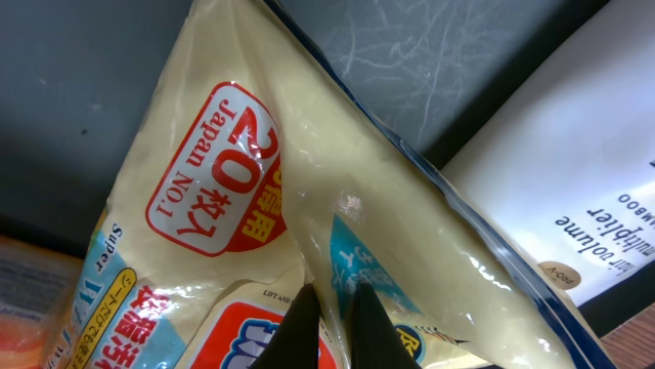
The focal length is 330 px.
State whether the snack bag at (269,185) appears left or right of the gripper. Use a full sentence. To bring the tool in line with the snack bag at (269,185), nudge it left.
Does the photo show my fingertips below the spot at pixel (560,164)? Yes.
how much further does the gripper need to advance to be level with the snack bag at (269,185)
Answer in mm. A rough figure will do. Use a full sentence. Ignoring sideways offset, the snack bag at (269,185) is ahead of the fingertips along the tool axis by 21 millimeters.
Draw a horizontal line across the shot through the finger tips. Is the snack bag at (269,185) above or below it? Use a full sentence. In the shot, the snack bag at (269,185) is above the finger tips.
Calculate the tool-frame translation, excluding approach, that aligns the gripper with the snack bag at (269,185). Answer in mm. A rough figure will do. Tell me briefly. It's 17 millimeters left and 27 millimeters up.
